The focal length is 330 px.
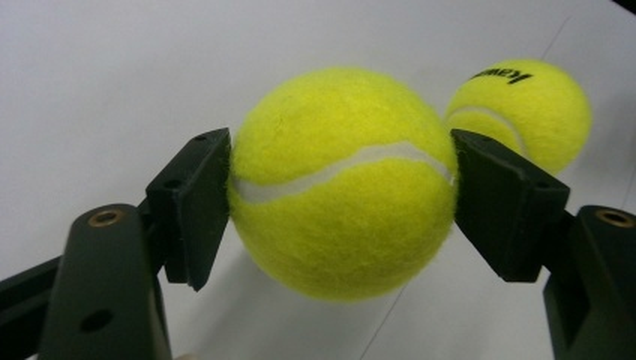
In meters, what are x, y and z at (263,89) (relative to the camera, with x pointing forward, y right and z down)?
(0.192, -0.032, -0.054)

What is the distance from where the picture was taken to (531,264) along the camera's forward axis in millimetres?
82

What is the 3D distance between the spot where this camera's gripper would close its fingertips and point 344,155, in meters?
0.046

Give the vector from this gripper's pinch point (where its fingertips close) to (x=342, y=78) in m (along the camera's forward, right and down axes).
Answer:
(-0.037, 0.001, -0.017)

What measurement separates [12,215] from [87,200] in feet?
0.093

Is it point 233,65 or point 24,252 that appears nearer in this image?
point 24,252

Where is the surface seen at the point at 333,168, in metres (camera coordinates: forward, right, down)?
(0.062, 0.003, -0.002)

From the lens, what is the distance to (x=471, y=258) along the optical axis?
17.6cm

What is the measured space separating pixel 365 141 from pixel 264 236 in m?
0.030

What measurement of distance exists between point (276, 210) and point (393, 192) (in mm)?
24

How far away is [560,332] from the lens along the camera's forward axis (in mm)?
69

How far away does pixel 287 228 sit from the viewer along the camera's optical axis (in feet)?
0.221

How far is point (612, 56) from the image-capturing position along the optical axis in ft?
0.902

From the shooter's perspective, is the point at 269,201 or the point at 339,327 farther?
the point at 339,327

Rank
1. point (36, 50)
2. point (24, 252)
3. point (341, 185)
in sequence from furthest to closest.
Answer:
point (36, 50)
point (24, 252)
point (341, 185)

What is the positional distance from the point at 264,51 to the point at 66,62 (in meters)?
0.107

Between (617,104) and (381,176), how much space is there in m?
0.297

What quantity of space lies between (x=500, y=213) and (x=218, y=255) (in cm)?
11.8

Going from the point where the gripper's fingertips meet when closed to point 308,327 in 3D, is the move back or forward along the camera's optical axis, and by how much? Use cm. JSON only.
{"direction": "forward", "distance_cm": 3.9}

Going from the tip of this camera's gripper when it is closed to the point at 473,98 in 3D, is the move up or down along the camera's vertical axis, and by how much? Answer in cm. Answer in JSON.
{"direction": "up", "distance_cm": 3.6}

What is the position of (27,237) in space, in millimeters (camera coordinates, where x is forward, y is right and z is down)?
(138, -124, 25)

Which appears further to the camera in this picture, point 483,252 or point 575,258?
point 483,252

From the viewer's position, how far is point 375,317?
15.4 cm

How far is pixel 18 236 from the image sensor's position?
13.8 cm

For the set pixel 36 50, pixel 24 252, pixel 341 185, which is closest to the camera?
pixel 341 185

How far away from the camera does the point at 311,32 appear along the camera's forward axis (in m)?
0.217

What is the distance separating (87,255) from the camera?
61 millimetres
